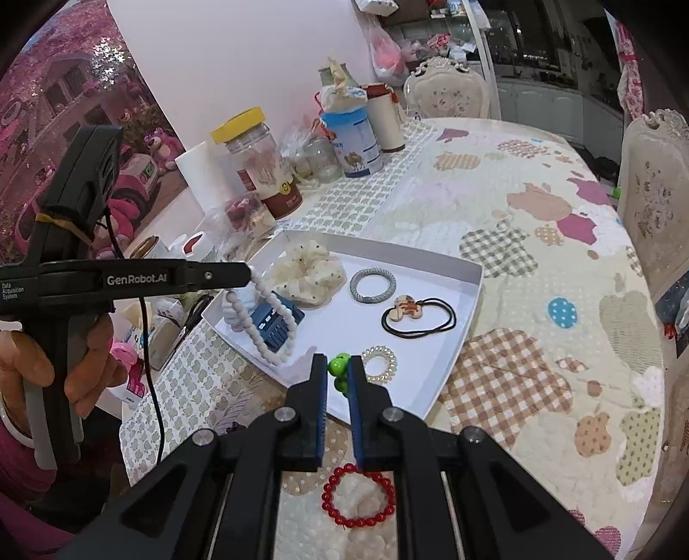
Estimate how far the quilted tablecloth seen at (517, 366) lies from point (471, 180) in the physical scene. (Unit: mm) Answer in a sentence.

It's about 378mm.

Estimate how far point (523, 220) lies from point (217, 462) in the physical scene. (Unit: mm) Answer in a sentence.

It's about 446mm.

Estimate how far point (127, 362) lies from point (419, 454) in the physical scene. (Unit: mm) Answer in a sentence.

It's about 509mm.

